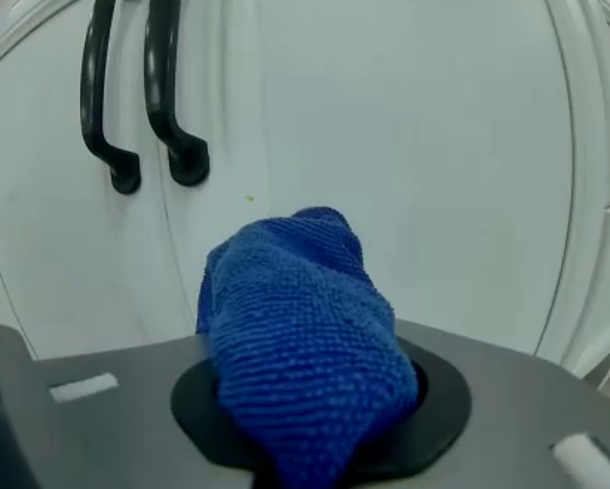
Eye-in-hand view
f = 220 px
the spot at x=422, y=170 camera range: 8.0 in
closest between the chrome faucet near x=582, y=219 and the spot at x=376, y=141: no chrome faucet in this image
cloth pixel: x=303, y=333
